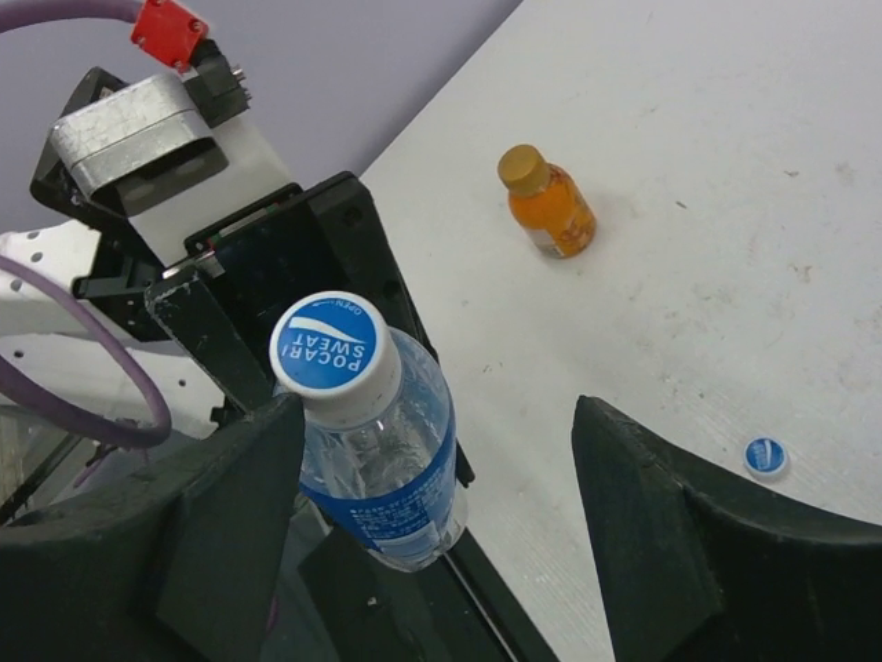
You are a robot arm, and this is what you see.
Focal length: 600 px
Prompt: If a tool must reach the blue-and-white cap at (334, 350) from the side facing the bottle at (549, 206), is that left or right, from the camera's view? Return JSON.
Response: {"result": "right"}

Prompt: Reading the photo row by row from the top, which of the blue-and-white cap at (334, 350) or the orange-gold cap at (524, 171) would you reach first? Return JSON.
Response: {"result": "the orange-gold cap"}

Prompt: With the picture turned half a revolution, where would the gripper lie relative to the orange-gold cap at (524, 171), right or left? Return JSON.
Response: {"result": "right"}

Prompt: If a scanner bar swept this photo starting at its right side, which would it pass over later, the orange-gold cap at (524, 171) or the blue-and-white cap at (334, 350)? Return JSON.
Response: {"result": "the blue-and-white cap"}

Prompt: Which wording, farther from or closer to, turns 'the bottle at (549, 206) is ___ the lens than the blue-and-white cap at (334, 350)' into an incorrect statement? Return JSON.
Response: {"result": "closer to"}

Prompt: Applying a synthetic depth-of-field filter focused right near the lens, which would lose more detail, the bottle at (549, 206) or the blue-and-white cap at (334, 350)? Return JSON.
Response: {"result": "the bottle"}

